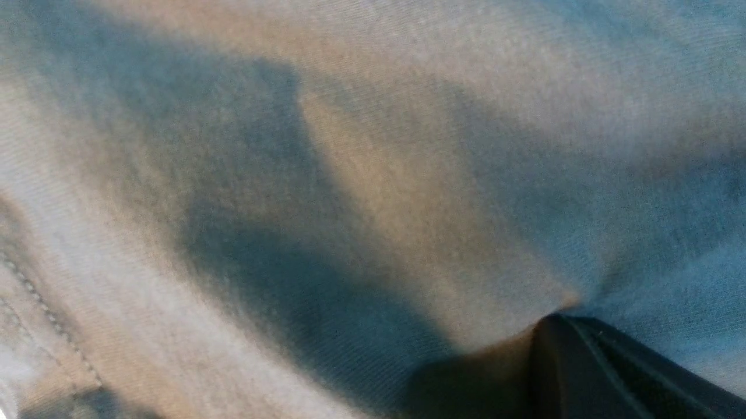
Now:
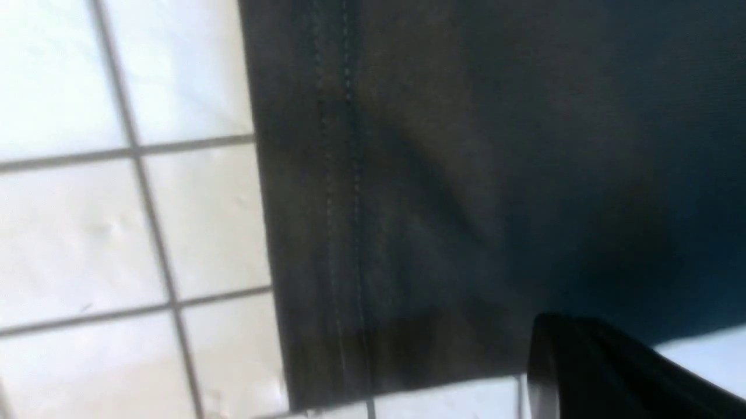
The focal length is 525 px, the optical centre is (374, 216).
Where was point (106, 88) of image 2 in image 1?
out of view
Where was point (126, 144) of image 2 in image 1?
out of view
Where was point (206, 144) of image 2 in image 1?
out of view
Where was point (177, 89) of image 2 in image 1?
out of view
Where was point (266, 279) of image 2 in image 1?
out of view
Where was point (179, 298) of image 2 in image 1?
out of view
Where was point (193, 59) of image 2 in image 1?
out of view
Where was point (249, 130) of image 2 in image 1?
out of view
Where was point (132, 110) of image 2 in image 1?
out of view
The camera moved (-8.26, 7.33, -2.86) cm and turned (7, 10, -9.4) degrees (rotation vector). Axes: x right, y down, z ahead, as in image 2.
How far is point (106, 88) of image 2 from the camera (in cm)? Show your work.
Same point in image 1: out of view, so can't triangulate
Estimated depth ~ 11.7 cm
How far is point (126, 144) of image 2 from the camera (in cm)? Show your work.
Same point in image 1: out of view, so can't triangulate
Estimated depth ~ 12.2 cm
